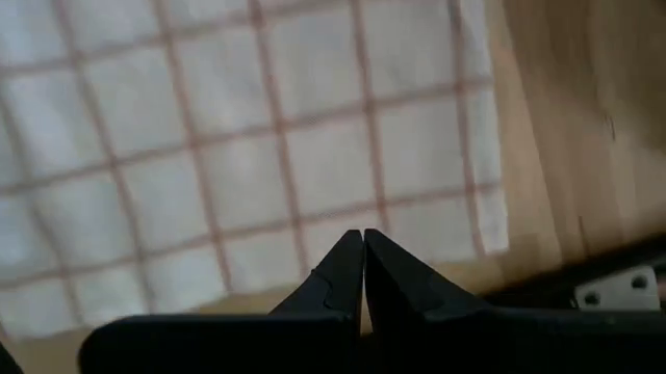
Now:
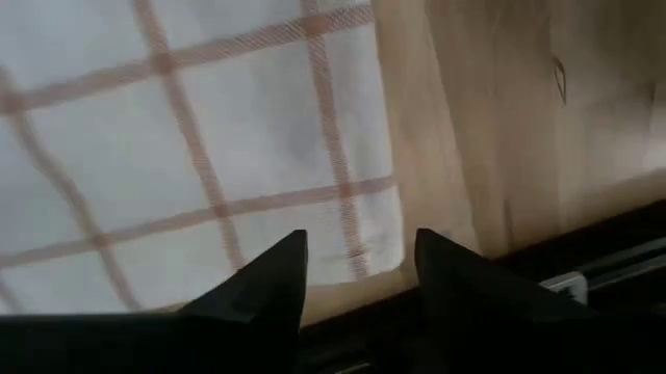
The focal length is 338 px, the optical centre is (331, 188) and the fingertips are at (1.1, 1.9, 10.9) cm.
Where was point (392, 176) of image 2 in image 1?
[501, 182]
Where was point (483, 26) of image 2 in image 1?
[557, 88]
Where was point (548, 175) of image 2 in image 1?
[609, 194]
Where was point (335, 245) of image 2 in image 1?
[462, 229]
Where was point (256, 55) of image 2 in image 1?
[424, 102]
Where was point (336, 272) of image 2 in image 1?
[460, 253]
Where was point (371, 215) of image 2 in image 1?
[486, 208]
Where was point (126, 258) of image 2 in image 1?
[310, 236]
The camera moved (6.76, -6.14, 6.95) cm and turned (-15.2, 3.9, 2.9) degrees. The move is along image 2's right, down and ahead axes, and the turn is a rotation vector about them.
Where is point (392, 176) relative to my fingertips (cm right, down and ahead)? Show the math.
In image 1: (501, 182)
Lens distortion: small
Without the rotation = (501, 182) rotated by (15.2, -3.9, -2.9) degrees = (477, 83)
Shift in y = 83 - 176 = -93 px
Pixels from centre = 83 - 188 = -105 px
Depth = (focal length × move down - pixels from centre × move ahead) / shift = (338 × (-6.14) - (-105) × 6.95) / (-93) = (-2075.32 - (-729.75)) / (-93) = -1345.57 / (-93) = 14.5 cm
Right of the camera = (x - centre x) × depth / focal length = (392 - 331) × 14.5 / 338 = 2.6 cm
Down from the camera = (y - centre y) × depth / focal length = (176 - 188) × 14.5 / 338 = -0.5 cm
Offset = (right, down, depth) - fingertips = (2.6, -0.5, 14.5) - (1.1, 1.9, 10.9) = (1.5, -2.4, 3.6) cm
Would the fingertips close on that exact spot? no
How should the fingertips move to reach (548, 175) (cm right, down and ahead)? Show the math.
In image 1: (609, 194)
Lens distortion: small
Without the rotation = (609, 194) rotated by (15.2, -3.9, -2.9) degrees = (579, 91)
Shift in y = 91 - 175 = -84 px
Pixels from centre = 91 - 188 = -97 px
Depth = (focal length × move down - pixels from centre × move ahead) / shift = (338 × (-6.14) - (-97) × 6.95) / (-84) = (-2075.32 - (-674.15)) / (-84) = -1401.17 / (-84) = 16.7 cm
Right of the camera = (x - centre x) × depth / focal length = (548 - 331) × 16.7 / 338 = 10.7 cm
Down from the camera = (y - centre y) × depth / focal length = (175 - 188) × 16.7 / 338 = -0.6 cm
Offset = (right, down, depth) - fingertips = (10.7, -0.6, 16.7) - (1.1, 1.9, 10.9) = (9.6, -2.5, 5.8) cm
Would the fingertips close on that exact spot? no
